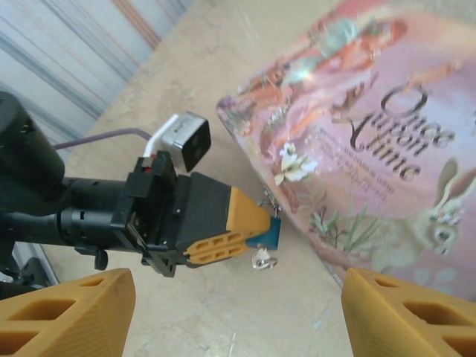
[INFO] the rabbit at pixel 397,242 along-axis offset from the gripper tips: 60 mm
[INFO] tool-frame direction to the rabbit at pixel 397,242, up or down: down
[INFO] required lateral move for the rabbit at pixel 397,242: right
